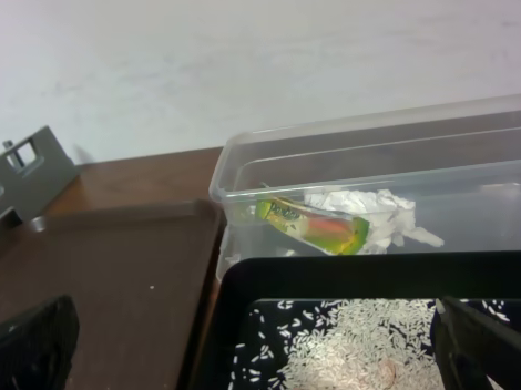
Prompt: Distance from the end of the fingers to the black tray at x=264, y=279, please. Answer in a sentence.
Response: Distance from the claw tips to the black tray at x=264, y=279 is estimated at 219 mm.

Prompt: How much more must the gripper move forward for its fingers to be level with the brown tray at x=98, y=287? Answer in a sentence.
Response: For the fingertips to be even with the brown tray at x=98, y=287, the arm must advance 224 mm.

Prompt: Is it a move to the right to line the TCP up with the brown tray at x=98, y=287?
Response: no

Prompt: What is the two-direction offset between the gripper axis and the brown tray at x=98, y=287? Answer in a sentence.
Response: Move the gripper 158 mm to the left and 168 mm down.

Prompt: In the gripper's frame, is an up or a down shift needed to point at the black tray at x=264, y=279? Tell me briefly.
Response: The gripper should go down.

